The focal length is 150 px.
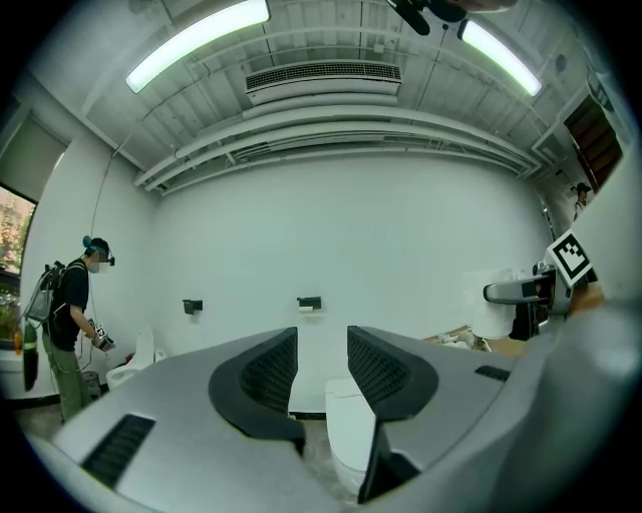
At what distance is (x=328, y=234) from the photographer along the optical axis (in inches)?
52.16

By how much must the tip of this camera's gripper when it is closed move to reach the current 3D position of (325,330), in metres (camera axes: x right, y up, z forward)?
(0.020, -0.556, 1.041)

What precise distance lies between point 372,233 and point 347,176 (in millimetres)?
672

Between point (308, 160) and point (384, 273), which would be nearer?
point (384, 273)

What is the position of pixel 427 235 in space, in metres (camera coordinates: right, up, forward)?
(1.010, 0.184, 1.270)

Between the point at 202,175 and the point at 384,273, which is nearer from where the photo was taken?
the point at 384,273

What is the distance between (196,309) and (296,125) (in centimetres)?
210.8

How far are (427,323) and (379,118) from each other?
2.081 meters

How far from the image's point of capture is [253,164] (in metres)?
1.485

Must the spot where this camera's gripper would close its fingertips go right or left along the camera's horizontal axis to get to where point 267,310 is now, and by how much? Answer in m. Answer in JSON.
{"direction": "left", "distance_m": 0.477}

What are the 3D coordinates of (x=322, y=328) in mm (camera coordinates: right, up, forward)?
(4, -594, 1157)

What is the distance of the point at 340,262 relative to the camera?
126.5 cm

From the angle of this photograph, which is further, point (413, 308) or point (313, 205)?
point (313, 205)

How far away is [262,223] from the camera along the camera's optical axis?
4.583 feet

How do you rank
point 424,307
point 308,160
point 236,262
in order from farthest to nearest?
point 308,160, point 236,262, point 424,307

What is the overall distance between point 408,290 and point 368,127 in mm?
1630

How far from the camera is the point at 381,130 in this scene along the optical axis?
1.344 metres

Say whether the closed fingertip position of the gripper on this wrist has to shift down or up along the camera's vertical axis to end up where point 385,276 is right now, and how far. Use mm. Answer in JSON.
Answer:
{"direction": "down", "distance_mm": 124}

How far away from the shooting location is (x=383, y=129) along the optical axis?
1257mm

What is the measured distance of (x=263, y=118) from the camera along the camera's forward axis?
1.020 metres

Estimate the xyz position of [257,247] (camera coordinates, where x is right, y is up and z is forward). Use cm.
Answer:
(-60.3, 6.7, 134.4)

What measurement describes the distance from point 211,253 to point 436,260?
2226 millimetres

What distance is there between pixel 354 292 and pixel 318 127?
1.561 m

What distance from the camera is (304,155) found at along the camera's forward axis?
1.461 meters

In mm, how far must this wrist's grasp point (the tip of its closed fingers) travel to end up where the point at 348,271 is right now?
1156

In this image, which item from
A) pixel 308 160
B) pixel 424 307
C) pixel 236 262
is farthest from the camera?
pixel 308 160

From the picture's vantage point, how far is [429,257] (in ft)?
4.013
